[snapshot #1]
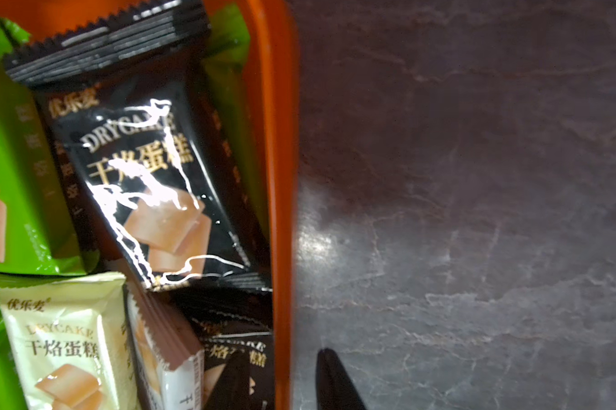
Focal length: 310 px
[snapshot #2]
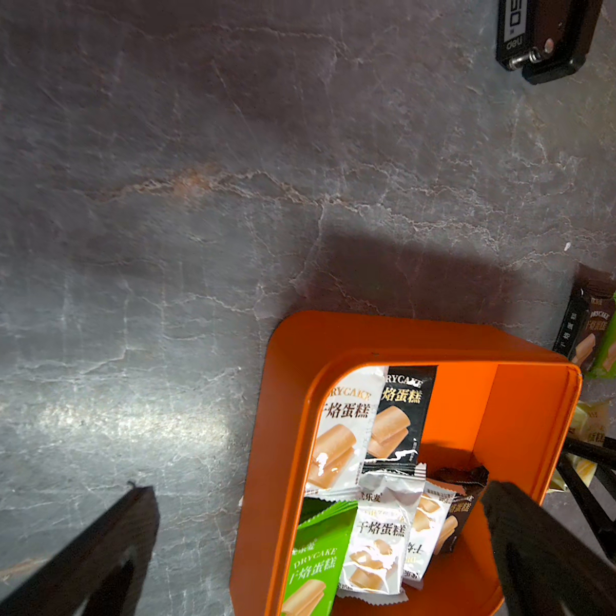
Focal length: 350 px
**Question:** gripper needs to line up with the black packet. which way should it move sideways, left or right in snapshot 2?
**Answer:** right

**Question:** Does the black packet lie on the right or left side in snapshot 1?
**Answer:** left

